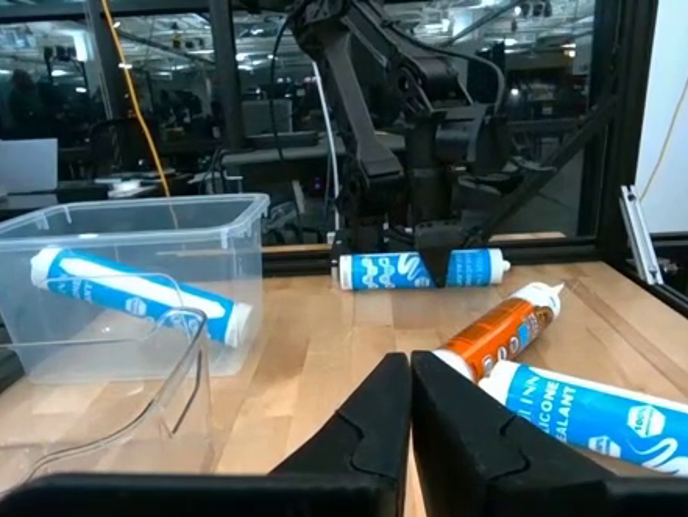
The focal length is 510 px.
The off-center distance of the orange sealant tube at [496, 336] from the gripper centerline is 4.3 in right.
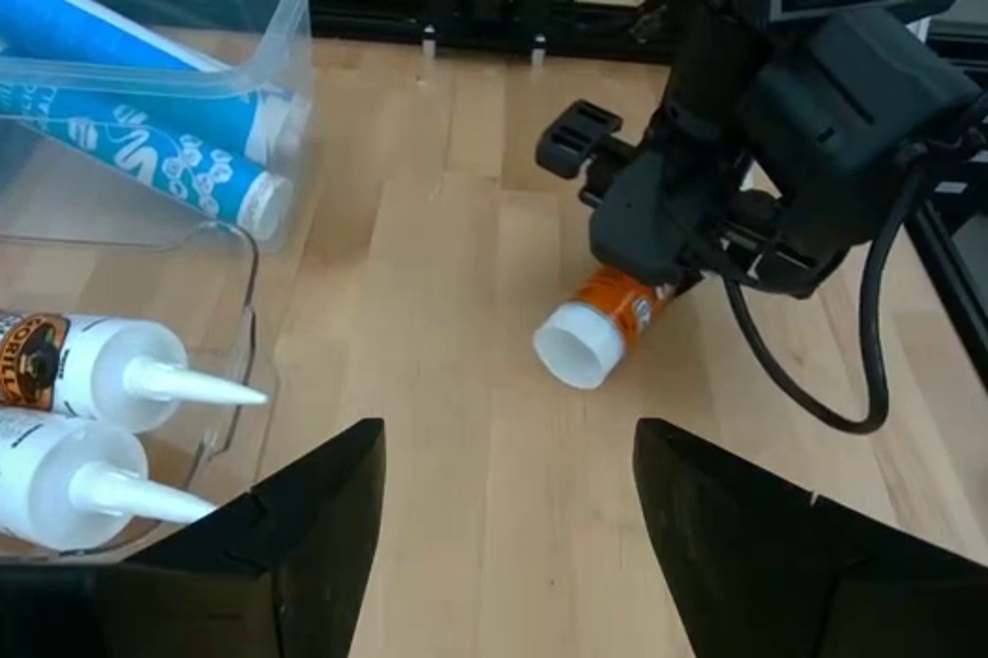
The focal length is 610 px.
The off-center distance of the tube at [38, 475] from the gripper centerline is 6.5 in left.
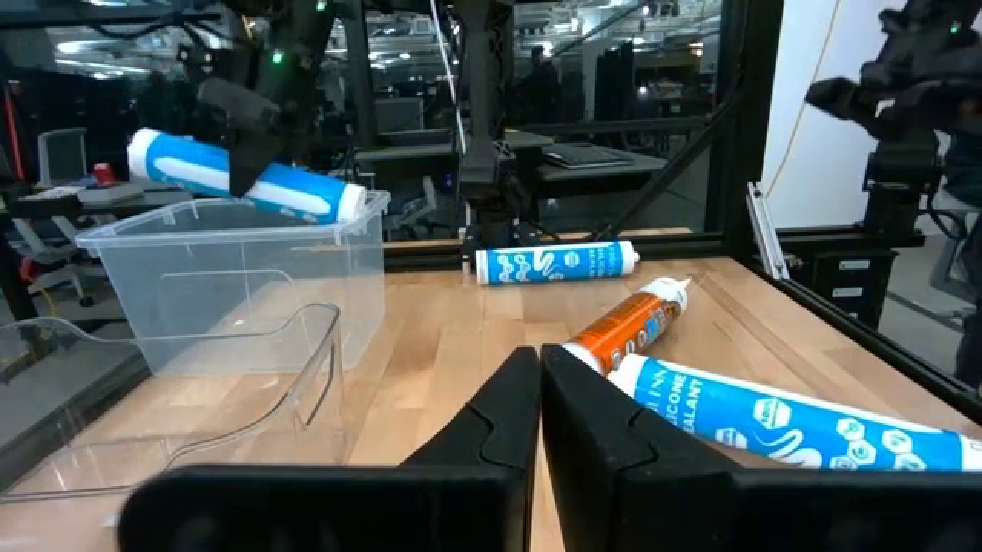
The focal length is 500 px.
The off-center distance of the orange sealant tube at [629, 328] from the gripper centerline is 4.5 in right.
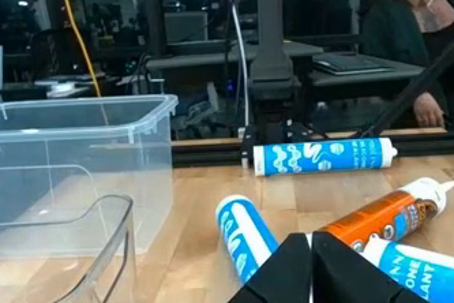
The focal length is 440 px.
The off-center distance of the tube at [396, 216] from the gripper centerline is 4.8 in right.
